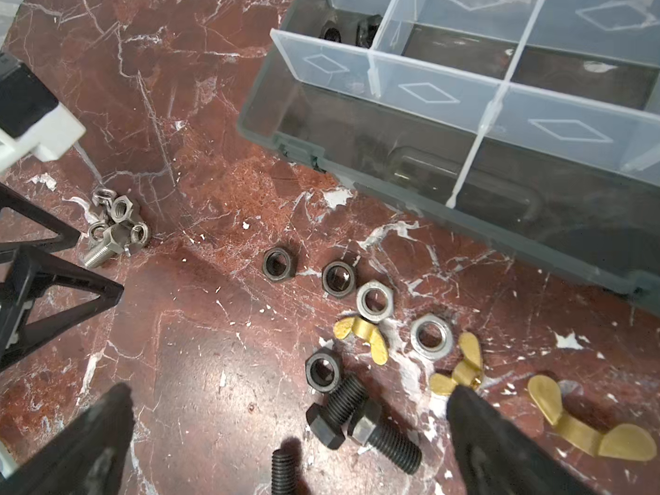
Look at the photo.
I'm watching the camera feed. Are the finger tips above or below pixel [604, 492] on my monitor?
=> above
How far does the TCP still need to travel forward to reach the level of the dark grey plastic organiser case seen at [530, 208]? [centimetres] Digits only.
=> 11.3
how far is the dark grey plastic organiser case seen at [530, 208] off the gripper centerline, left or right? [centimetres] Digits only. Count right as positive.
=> 15.2
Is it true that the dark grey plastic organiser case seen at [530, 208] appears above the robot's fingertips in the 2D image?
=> yes
